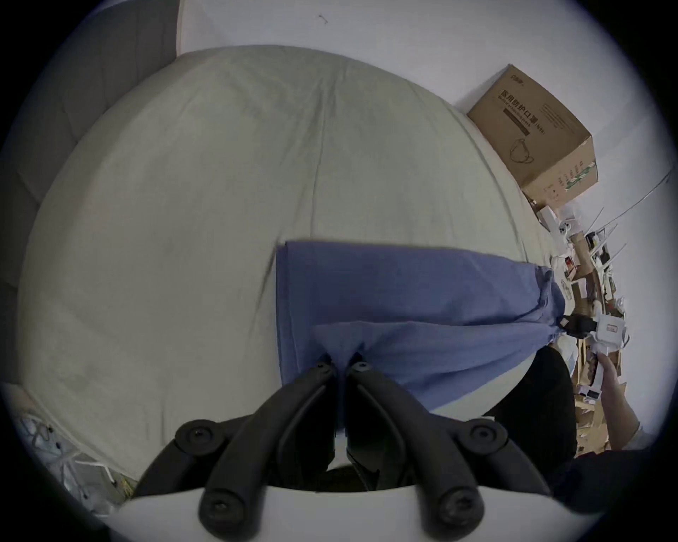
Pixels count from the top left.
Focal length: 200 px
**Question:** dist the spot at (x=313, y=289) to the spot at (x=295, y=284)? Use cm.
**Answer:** 1.5 centimeters

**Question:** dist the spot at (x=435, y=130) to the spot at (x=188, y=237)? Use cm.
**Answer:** 56.3 centimeters

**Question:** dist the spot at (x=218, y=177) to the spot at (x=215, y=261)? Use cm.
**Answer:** 9.3 centimeters

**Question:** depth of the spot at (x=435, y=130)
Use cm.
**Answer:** 39.3 centimeters

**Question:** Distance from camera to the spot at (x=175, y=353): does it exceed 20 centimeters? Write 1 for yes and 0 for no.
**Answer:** 0

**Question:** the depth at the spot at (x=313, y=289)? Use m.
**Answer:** 0.160 meters

